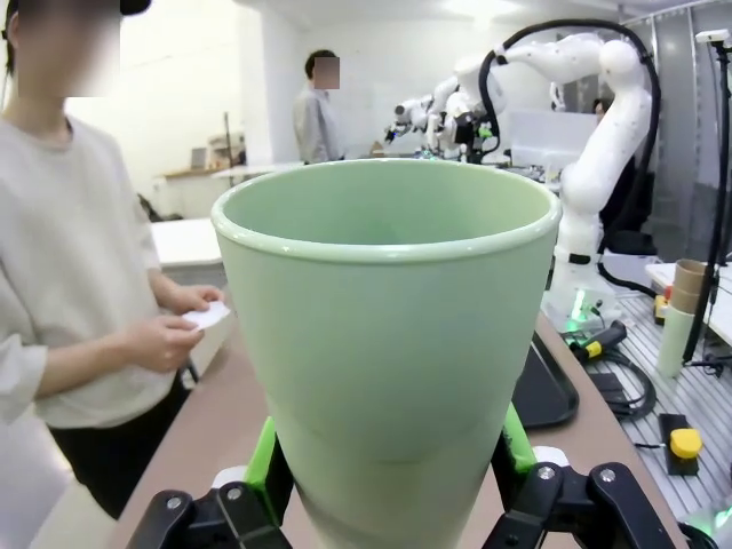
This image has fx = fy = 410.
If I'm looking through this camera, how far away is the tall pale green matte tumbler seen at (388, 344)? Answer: 6.8 cm
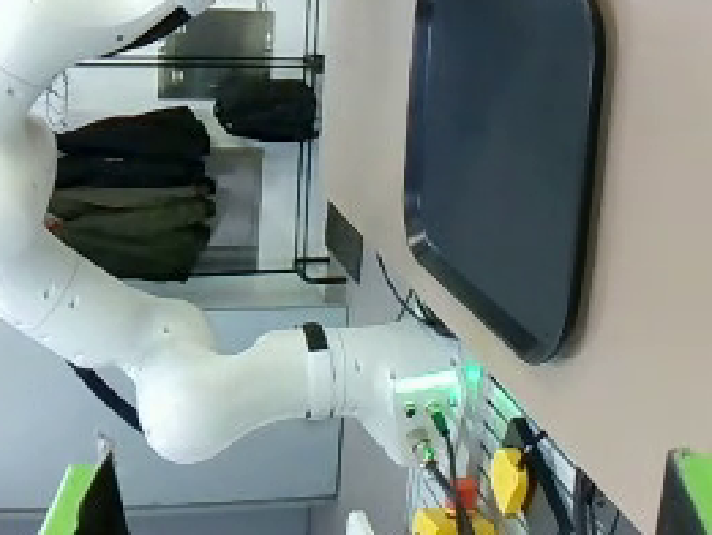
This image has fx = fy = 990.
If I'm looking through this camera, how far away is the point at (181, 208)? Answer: 436.7 cm
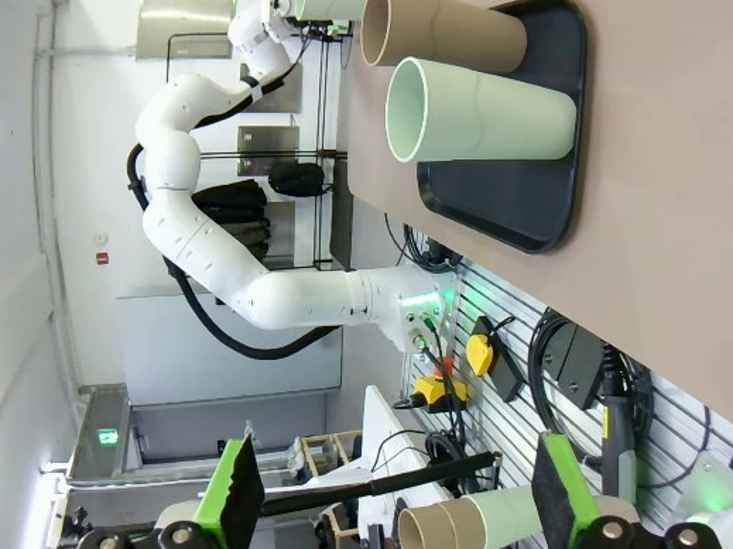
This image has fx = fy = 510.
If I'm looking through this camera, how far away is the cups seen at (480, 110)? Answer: 38.4 cm
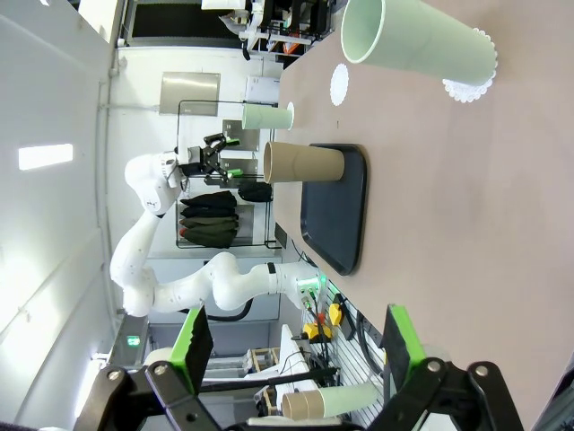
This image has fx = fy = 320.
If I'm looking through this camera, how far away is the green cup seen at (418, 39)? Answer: 23.7 cm
